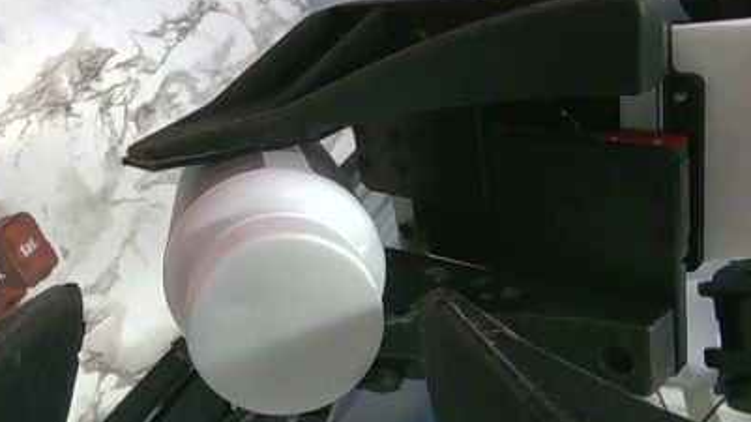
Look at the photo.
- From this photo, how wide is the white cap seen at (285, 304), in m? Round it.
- 0.04 meters
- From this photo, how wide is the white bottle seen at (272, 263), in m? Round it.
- 0.05 meters
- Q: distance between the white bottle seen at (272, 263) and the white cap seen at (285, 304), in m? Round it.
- 0.01 meters
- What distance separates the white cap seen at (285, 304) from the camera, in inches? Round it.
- 6 inches
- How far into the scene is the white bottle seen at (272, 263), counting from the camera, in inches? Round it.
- 5 inches
